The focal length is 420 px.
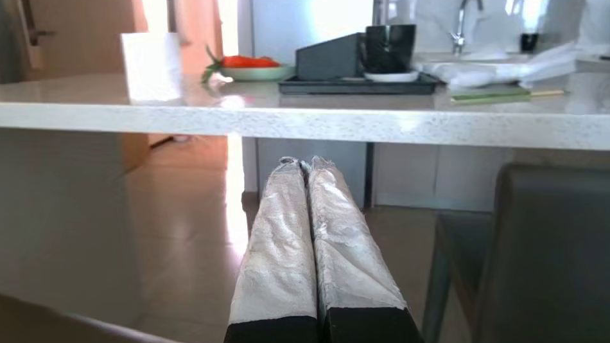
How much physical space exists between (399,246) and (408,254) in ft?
0.240

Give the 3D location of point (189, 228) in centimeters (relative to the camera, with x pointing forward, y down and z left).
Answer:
(217.7, 30.4, 61.3)

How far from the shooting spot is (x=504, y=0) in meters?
2.571

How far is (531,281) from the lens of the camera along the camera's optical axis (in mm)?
518

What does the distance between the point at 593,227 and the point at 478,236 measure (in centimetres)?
34.4

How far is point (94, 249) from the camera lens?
1.182m

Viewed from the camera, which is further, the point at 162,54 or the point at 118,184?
the point at 118,184

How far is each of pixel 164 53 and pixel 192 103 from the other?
99 millimetres

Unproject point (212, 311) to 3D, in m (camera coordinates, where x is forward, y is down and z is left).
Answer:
(1.489, 0.517, 0.341)

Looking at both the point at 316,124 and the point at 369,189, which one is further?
the point at 369,189

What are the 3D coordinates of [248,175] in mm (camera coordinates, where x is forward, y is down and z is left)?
(2520, 28, 341)

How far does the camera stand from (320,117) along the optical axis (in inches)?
20.77

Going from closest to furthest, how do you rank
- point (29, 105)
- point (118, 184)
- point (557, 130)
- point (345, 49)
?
1. point (557, 130)
2. point (29, 105)
3. point (345, 49)
4. point (118, 184)

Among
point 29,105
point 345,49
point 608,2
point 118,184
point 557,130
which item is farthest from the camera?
point 608,2

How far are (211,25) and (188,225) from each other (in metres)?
3.012

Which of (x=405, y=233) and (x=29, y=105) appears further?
(x=405, y=233)

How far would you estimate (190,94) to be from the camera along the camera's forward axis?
2.279 feet

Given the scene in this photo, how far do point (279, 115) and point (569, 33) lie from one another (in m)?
2.110

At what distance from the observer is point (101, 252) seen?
120.9 cm

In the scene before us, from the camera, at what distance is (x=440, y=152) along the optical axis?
2.299 meters

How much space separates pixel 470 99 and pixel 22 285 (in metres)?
1.026

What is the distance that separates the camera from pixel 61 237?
104.6 cm

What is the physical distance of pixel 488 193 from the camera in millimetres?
2343
